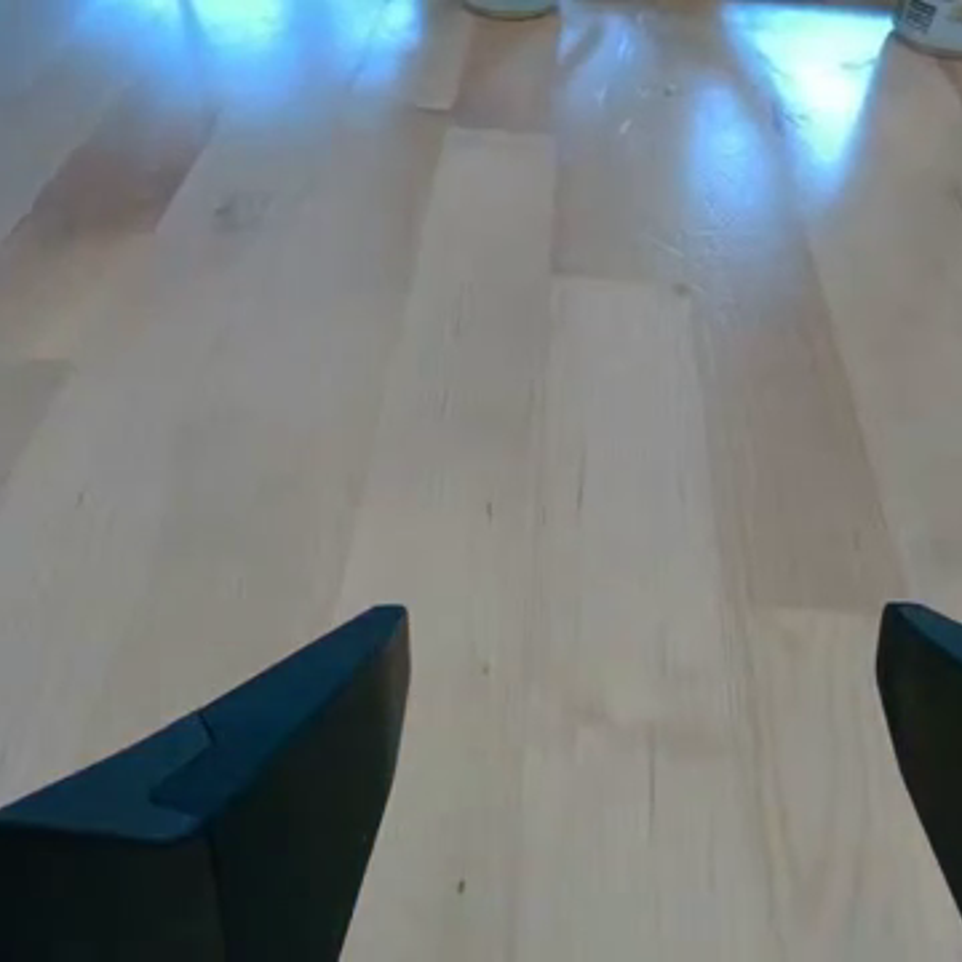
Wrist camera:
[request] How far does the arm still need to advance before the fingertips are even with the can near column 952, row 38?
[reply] 38.8 centimeters
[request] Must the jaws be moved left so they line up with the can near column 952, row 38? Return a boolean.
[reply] false
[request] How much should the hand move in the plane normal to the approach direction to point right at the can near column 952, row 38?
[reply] right by 19.0 centimeters, up by 12.2 centimeters
